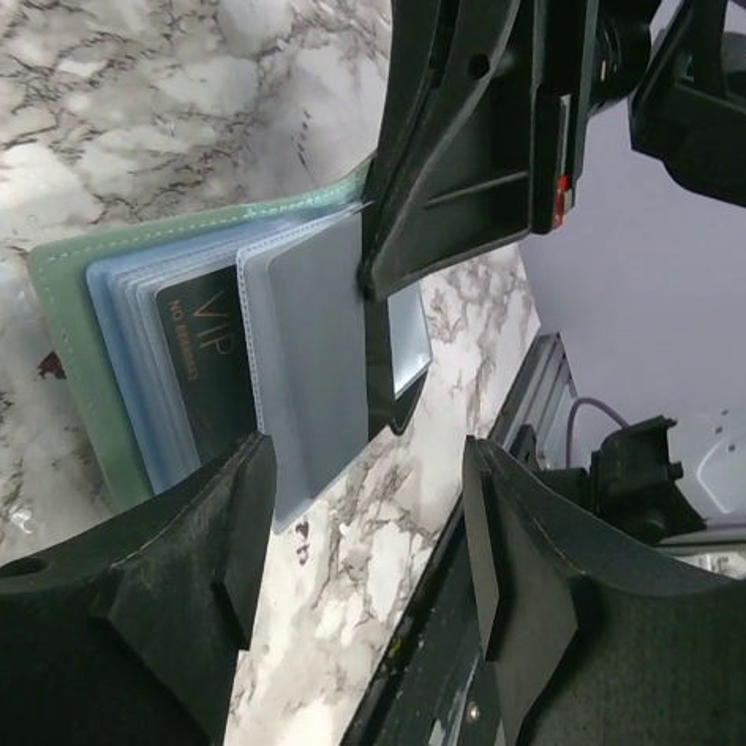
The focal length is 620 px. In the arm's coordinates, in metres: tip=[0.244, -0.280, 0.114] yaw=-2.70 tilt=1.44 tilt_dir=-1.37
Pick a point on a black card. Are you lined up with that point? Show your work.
Black card: at (198, 310)
Where the gripper would land if it went straight down: (95, 500)
Gap right in the picture ~ -0.025 m (measured in the arm's xy plane; from this camera angle, the point appears right of the landing spot)
Gap up in the picture ~ 0.037 m
Picture right, in the arm's axes = (cos(yaw), sin(yaw)) = (cos(-2.70), sin(-2.70)) = (-0.904, -0.427)
Picture up, in the arm's axes = (-sin(yaw), cos(yaw)) = (0.427, -0.904)
Move = gap right * picture right + gap up * picture up = -0.025 * (-0.904, -0.427) + 0.037 * (0.427, -0.904) = (0.038, -0.023) m
New position = tip + move = (0.244, -0.280) + (0.038, -0.023) = (0.282, -0.303) m
Distance to move = sqrt(0.038**2 + (-0.023)**2) = 0.044 m
Lined up (within 0.02 m)? 0.044 >= 0.02, so no
